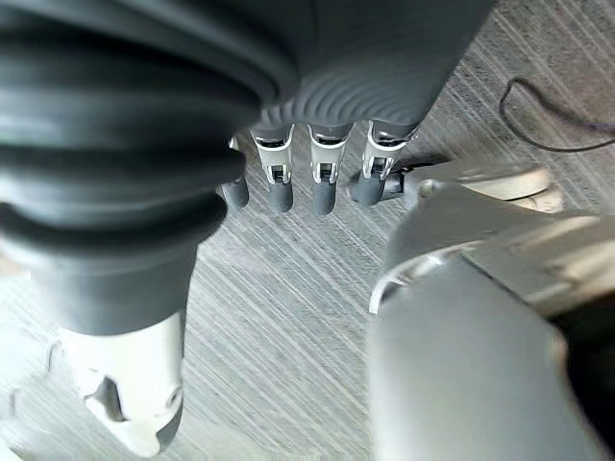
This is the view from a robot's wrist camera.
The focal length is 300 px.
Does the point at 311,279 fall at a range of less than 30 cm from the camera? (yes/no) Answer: No
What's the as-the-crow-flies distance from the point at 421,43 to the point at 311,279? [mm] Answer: 647 mm
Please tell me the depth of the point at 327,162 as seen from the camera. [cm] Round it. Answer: 18 cm
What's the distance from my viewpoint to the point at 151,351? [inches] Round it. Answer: 3 in
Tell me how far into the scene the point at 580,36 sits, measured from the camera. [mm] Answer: 444 mm
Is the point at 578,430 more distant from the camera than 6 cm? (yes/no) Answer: Yes
